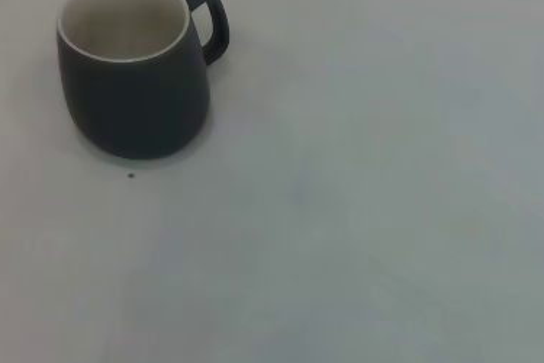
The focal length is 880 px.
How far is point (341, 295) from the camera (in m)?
0.551
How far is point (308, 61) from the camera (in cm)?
65.5
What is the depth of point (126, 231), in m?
0.569
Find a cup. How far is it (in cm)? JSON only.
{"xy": [144, 108], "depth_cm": 56.1}
